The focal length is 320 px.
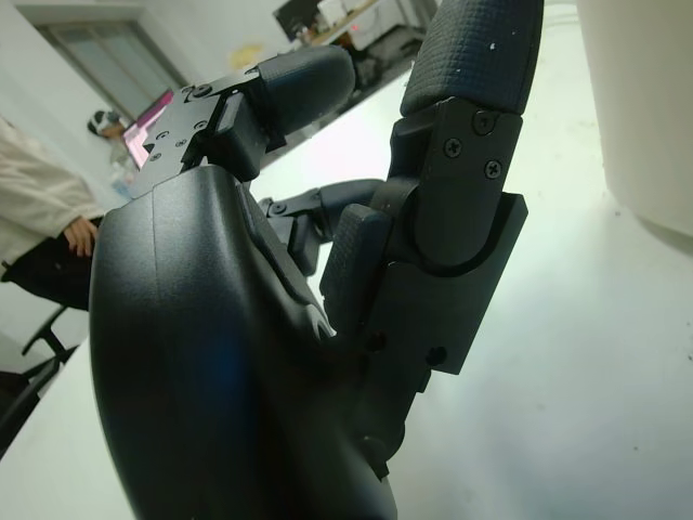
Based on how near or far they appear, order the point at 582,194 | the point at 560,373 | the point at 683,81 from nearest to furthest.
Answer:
the point at 683,81, the point at 560,373, the point at 582,194

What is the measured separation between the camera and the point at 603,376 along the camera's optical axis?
10.6cm

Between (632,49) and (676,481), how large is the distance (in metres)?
0.119

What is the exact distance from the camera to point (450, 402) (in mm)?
131

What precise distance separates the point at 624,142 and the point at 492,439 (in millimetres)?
114

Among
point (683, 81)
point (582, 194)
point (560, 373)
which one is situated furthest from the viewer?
point (582, 194)

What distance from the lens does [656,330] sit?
4.18 inches

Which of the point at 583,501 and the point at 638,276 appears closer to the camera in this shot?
the point at 583,501

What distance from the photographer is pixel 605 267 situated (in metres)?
0.132

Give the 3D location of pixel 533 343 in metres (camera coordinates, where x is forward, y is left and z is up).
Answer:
(0.128, -0.078, -0.037)

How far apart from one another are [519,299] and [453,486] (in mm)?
81

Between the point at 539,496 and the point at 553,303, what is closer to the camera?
the point at 539,496

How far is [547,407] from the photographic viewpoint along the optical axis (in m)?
0.110

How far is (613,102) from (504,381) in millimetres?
106

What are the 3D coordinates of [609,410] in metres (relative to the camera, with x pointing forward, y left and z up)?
(0.099, -0.085, -0.050)

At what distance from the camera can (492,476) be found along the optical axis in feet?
0.346

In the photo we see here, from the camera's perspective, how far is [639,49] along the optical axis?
8.7 cm

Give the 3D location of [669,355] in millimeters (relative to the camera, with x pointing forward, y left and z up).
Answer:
(99, -105, -33)

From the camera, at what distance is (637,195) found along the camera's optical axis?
11.9 centimetres

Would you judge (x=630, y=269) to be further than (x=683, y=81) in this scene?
Yes

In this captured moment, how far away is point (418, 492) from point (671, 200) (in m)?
0.134

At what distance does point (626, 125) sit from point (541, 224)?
2.64 inches

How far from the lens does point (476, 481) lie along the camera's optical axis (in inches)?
4.20
